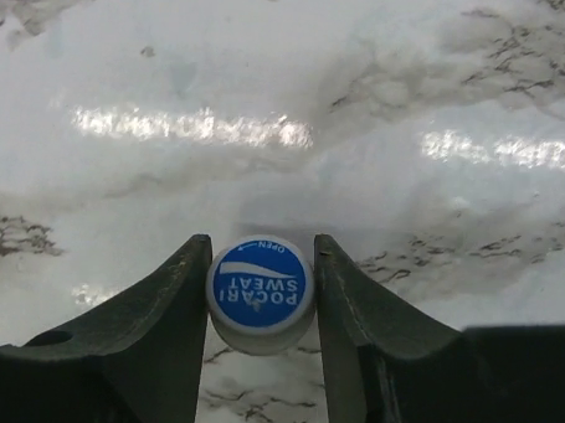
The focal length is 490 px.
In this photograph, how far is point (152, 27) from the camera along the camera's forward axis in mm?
164

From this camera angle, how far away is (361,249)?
0.162 metres

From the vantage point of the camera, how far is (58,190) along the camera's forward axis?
0.589 ft

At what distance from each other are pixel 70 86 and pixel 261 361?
0.394 ft

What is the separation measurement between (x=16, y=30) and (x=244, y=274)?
12.9 centimetres

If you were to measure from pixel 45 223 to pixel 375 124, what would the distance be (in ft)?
0.414

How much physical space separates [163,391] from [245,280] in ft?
0.144

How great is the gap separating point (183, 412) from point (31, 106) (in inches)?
5.10

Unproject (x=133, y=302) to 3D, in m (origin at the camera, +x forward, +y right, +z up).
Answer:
(0.094, -0.029, -0.017)

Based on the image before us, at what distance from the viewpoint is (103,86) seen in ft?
0.560

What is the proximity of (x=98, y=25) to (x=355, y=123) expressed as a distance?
0.318 ft

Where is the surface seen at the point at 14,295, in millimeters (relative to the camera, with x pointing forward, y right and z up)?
(190, -104, -33)

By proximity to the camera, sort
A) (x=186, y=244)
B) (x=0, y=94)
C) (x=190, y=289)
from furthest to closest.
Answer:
(x=0, y=94) > (x=186, y=244) > (x=190, y=289)

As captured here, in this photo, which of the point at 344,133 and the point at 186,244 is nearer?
the point at 186,244

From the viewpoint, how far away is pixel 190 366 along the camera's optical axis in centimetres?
11.6

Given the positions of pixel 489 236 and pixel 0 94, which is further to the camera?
pixel 0 94

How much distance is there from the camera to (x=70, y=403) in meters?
0.052

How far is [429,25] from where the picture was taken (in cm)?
14.8

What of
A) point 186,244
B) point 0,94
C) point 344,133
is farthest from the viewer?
point 0,94

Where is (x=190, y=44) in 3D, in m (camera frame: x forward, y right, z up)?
(0.163, -0.031, 0.057)

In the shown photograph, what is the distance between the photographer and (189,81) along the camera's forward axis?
0.165 metres

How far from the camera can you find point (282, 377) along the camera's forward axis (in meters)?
0.174
